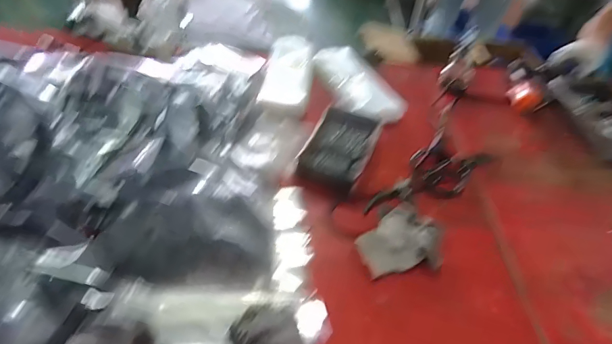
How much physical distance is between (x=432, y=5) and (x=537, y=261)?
1.865 metres

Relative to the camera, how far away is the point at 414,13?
7.489 feet

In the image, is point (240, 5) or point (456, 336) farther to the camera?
point (240, 5)

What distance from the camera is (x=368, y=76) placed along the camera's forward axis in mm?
969

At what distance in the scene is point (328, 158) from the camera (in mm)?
773

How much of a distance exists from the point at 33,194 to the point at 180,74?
0.382 metres

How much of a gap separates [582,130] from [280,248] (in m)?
0.766

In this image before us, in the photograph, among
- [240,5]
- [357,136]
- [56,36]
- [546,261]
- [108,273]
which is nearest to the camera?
[108,273]

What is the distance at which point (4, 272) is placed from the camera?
1.631 ft

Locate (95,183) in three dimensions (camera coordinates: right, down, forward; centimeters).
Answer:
(-31.0, 1.7, 60.0)

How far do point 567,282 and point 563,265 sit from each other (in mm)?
37

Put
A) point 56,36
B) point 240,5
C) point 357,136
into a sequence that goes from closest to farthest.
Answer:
point 357,136 < point 56,36 < point 240,5

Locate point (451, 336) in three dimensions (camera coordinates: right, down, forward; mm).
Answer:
(215, 243, 560)

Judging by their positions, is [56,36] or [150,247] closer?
[150,247]

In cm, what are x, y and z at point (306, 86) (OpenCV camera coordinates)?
(0.3, -20.0, 92.6)

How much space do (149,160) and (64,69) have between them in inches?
11.56

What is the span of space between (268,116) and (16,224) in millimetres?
467

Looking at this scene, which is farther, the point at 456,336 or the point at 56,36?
the point at 56,36

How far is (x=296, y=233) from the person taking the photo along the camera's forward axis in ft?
2.171

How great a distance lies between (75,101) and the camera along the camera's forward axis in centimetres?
68.7

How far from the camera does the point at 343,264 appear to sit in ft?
2.040

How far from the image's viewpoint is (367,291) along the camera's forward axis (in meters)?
0.591

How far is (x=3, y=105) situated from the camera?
636mm
